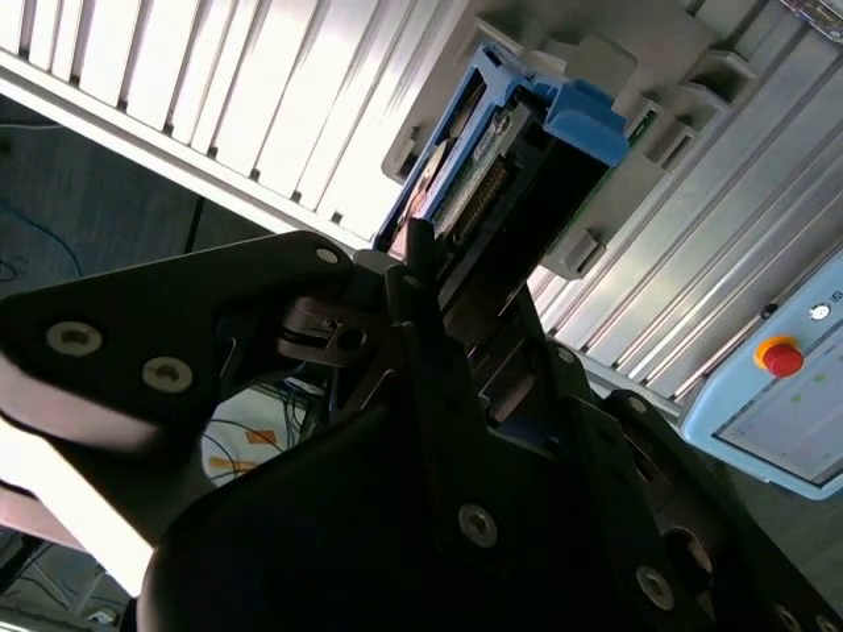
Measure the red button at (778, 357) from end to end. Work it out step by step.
Real size ≈ 3.7 cm
Edge pixels: (769, 338), (788, 377)
Size in the image = √((788 - 769)² + (377 - 338)²) = 43 px
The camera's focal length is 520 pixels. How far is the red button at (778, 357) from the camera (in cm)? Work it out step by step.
Distance = focal length · real size / size in the image = 520 · 3.7 / 43 = 44.7 cm
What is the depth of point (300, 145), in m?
0.440
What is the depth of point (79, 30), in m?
0.403
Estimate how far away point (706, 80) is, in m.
0.377
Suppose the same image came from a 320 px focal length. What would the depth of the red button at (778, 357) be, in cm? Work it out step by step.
Distance = focal length · real size / size in the image = 320 · 3.7 / 43 = 27.5 cm
